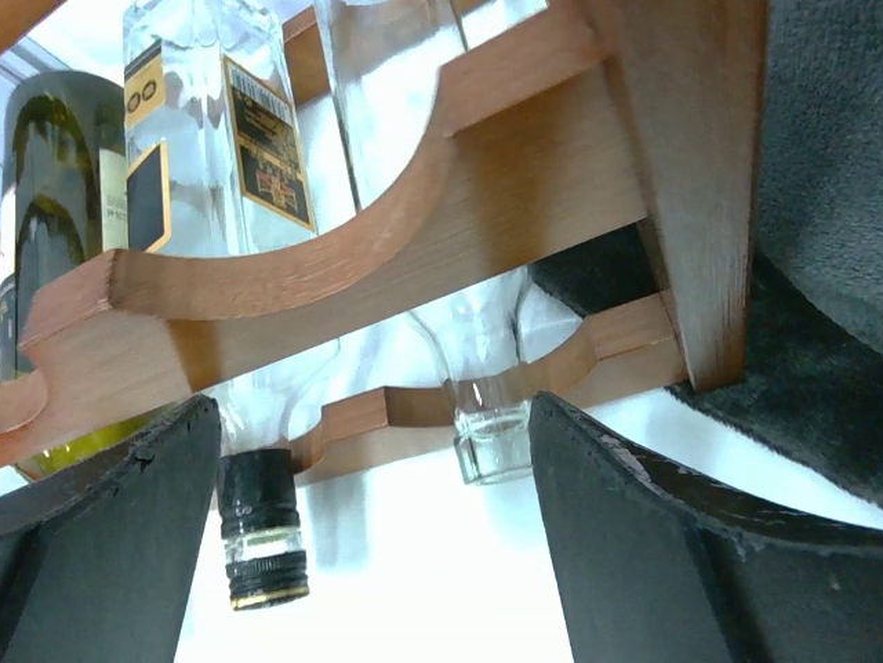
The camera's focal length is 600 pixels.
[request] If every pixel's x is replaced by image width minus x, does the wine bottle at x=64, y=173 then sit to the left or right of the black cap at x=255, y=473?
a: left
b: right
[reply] b
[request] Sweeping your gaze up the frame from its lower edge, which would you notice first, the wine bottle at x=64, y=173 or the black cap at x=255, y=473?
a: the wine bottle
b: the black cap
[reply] b
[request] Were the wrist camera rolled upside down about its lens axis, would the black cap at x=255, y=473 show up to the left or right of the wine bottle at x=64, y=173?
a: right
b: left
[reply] b
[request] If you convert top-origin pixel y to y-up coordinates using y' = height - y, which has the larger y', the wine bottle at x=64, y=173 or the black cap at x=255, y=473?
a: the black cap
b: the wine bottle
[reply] b
